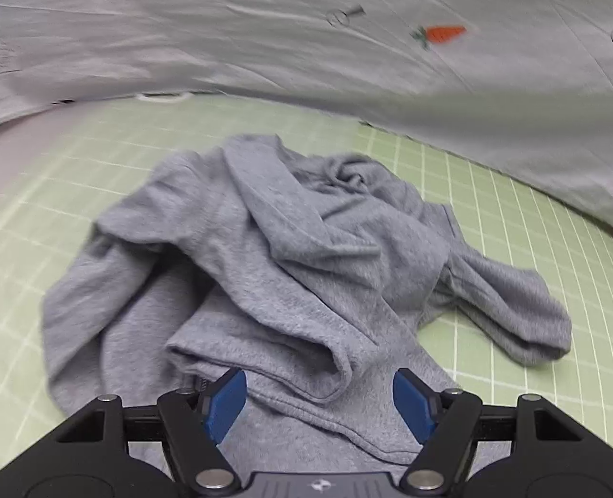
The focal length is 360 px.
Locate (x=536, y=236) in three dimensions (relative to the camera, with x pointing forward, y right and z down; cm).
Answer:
(39.7, 29.8, -2.5)

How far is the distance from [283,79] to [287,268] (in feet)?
1.315

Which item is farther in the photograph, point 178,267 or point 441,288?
point 441,288

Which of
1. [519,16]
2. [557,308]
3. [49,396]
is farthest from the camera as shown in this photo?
[519,16]

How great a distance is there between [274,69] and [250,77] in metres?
0.040

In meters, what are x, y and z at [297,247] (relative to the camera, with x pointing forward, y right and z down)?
(0.213, -0.005, -0.001)

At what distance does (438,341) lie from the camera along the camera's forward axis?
27.2cm

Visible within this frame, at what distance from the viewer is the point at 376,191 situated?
1.208ft

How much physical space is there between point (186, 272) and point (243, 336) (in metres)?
0.060

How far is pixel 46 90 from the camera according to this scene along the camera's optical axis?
1.494 feet

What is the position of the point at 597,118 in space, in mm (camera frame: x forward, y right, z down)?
(375, 425, -214)

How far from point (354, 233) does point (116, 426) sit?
8.07 inches

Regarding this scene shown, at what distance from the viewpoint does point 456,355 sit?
0.264 m

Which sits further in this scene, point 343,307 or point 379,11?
point 379,11

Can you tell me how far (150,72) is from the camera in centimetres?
49.4

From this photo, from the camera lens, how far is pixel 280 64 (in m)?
0.493

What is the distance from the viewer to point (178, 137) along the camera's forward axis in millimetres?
430

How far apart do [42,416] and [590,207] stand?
72.4 cm

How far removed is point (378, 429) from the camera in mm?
198

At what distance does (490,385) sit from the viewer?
0.813ft

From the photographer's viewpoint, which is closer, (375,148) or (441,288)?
(441,288)

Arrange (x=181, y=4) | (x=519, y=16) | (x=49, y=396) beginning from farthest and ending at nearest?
(x=181, y=4) > (x=519, y=16) > (x=49, y=396)

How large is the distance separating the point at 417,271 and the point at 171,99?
18.53 inches
